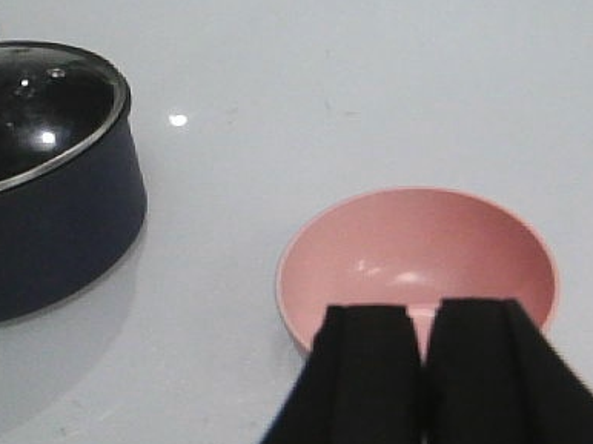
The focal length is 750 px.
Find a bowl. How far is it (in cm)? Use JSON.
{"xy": [412, 248], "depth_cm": 40.7}
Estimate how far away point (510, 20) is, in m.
0.730
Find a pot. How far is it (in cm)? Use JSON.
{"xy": [33, 200], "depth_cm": 37.2}
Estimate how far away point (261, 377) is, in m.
0.380
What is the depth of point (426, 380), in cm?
9.4
